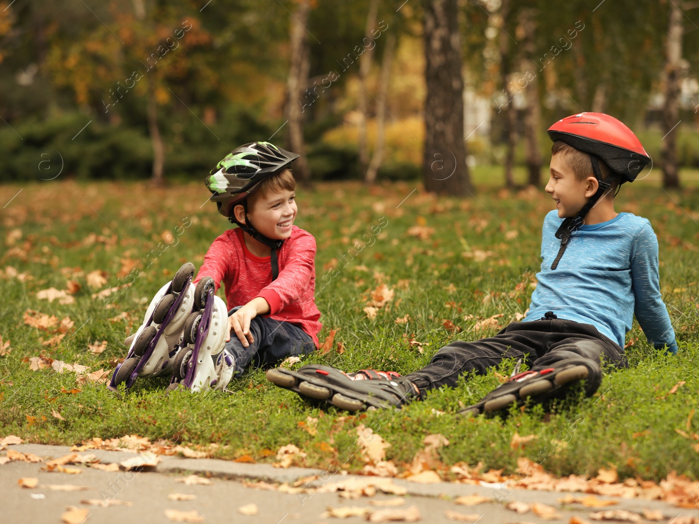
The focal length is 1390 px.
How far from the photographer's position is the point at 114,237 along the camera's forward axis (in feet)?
54.3

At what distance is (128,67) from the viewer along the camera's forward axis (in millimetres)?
36279

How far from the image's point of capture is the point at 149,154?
4059cm

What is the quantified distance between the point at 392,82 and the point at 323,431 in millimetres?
72645

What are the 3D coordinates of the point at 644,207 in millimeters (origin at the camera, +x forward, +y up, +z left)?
(20463, 797, -4353)

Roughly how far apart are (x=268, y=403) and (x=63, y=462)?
1226 mm

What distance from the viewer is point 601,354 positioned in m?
6.08

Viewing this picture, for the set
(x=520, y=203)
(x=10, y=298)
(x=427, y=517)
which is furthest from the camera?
(x=520, y=203)

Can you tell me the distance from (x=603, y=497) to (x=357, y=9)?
31.1 metres

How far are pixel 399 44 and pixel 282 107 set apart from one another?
29.6 meters

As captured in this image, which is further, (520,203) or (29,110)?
(29,110)

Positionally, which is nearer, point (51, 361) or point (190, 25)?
point (51, 361)

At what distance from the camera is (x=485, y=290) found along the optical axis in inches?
386

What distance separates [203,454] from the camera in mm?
5567

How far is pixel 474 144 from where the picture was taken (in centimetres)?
6238

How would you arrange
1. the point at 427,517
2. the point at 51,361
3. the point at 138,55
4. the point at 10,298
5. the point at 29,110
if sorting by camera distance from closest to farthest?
1. the point at 427,517
2. the point at 51,361
3. the point at 10,298
4. the point at 138,55
5. the point at 29,110

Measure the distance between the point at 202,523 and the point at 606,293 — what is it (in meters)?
2.73

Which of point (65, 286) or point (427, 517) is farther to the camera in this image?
point (65, 286)

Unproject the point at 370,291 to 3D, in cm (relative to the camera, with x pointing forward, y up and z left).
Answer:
(1025, -22, -16)

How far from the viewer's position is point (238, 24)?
32485 mm

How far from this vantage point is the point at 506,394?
5.52 metres

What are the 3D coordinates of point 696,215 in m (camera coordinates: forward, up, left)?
(18.17, 0.60, -4.55)

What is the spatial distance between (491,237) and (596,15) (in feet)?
50.6
